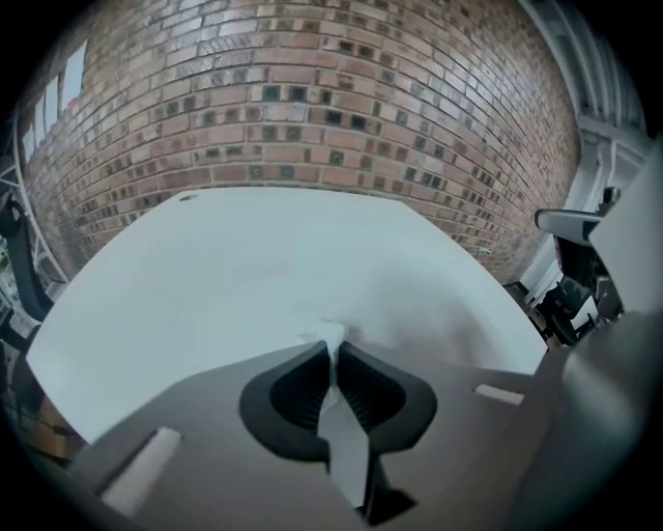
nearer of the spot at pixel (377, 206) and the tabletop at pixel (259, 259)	the tabletop at pixel (259, 259)
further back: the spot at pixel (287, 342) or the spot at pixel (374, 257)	the spot at pixel (374, 257)
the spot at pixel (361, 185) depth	50.8cm
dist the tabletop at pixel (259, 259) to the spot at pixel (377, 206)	37.1cm
